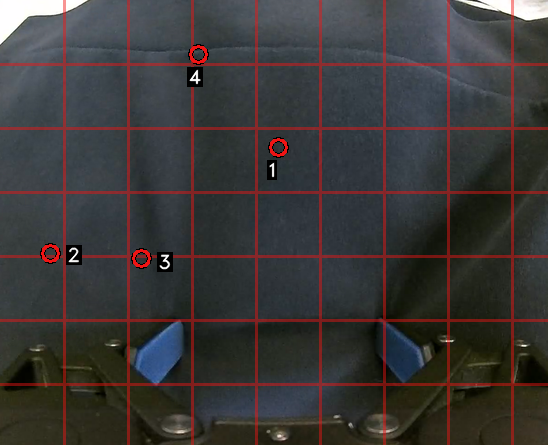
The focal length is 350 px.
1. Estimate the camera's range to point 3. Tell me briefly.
From the lens, point 3 is about 0.121 meters away.
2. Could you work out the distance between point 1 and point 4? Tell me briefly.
In the real scene, point 1 and point 4 are separated by 0.059 meters, point to point.
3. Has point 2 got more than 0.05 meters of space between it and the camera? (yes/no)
Yes
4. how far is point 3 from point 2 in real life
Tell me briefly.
The 3D distance between point 2 and point 3 comes to 0.043 meters.
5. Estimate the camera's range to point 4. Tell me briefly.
The distance from the camera to point 4 is 0.137 meters.
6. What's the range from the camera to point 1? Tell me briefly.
Along the camera's viewing axis, point 1 is 0.124 meters out.
